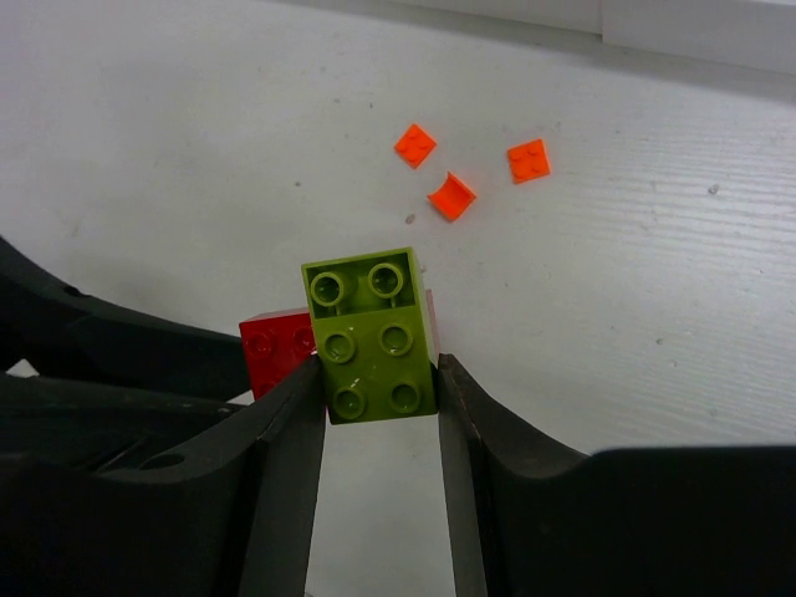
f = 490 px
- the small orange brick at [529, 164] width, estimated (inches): 0.6
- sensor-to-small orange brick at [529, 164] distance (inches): 8.7
